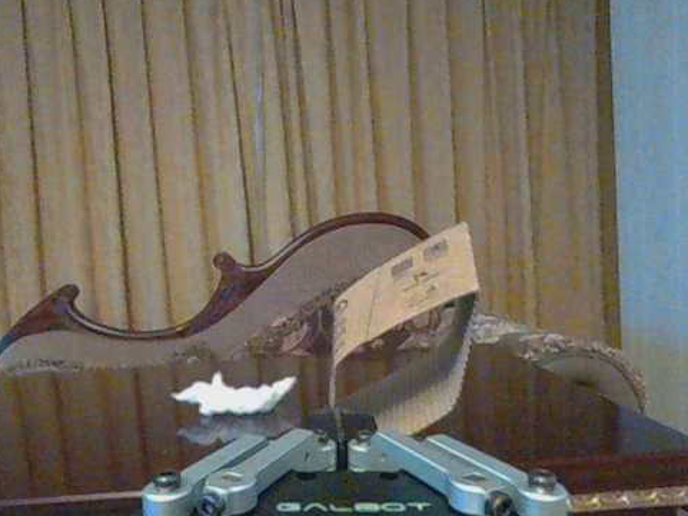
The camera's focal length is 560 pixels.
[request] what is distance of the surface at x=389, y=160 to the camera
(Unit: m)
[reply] 2.58 meters.
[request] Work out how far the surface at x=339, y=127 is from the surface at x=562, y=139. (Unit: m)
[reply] 1.03 meters.
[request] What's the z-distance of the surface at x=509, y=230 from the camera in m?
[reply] 2.65 meters.
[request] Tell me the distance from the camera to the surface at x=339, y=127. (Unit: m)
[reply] 2.55 meters.
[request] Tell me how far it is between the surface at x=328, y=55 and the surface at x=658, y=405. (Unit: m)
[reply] 1.93 meters.
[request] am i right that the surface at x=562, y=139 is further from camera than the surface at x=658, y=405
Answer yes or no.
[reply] Yes.
